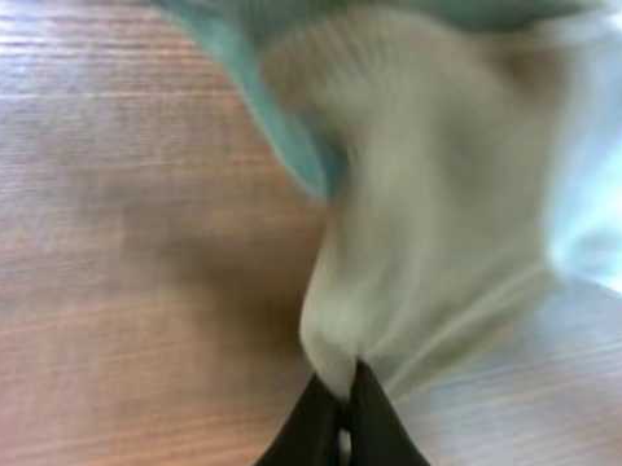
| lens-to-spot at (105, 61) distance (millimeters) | 90 |
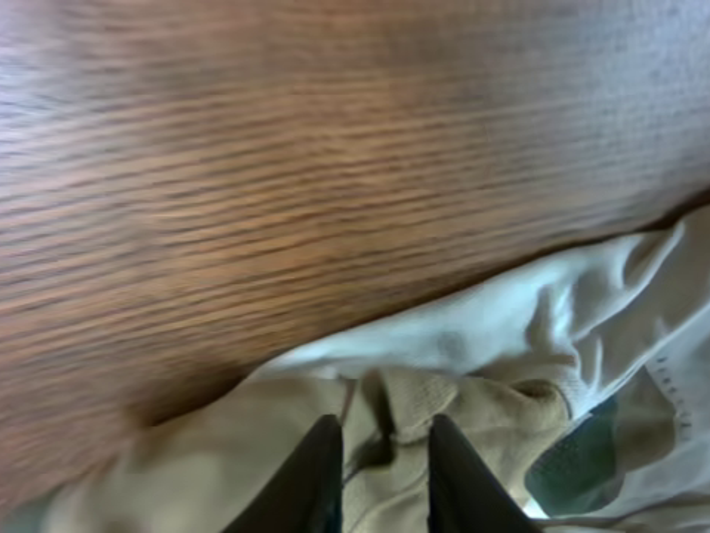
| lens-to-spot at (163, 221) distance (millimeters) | 111 |
